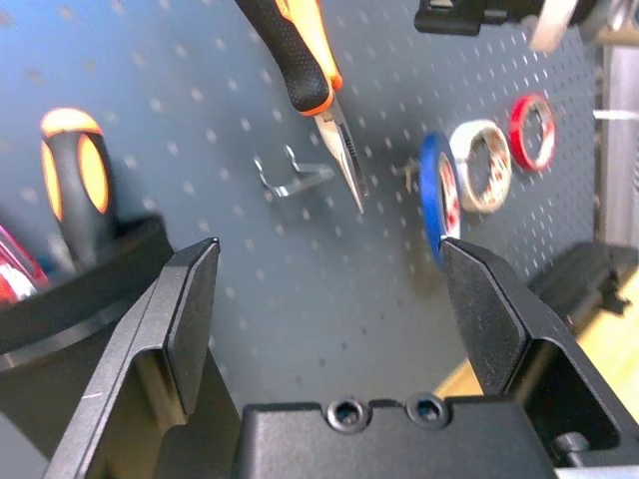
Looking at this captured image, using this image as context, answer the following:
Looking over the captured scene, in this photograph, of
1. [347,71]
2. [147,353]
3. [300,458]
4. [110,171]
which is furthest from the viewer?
[347,71]

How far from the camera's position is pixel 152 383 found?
82 mm

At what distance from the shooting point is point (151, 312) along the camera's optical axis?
3.43 inches

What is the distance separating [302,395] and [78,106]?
0.830 ft

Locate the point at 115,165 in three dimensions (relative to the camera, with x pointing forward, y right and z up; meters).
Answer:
(0.215, -0.111, 0.042)

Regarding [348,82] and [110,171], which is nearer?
[110,171]

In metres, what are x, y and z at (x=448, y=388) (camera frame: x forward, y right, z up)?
(0.466, 0.154, -0.174)

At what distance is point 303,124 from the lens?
285 mm

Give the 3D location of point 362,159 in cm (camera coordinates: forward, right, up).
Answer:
(32.8, 3.6, 6.9)

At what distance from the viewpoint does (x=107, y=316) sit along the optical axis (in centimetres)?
12.9

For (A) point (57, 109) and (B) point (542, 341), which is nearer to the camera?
(B) point (542, 341)

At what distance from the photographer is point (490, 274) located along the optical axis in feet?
0.334

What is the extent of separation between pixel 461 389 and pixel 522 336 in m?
0.434

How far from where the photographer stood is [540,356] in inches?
3.26

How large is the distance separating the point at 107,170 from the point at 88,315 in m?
0.062

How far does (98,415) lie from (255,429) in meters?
0.027

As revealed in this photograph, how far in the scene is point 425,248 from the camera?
0.403 m

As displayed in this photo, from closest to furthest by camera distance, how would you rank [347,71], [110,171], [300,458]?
[300,458], [110,171], [347,71]

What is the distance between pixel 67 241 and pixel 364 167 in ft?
0.765

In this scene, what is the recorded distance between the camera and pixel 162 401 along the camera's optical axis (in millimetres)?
86

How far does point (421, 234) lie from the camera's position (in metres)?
0.396

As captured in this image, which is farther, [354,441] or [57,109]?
[57,109]
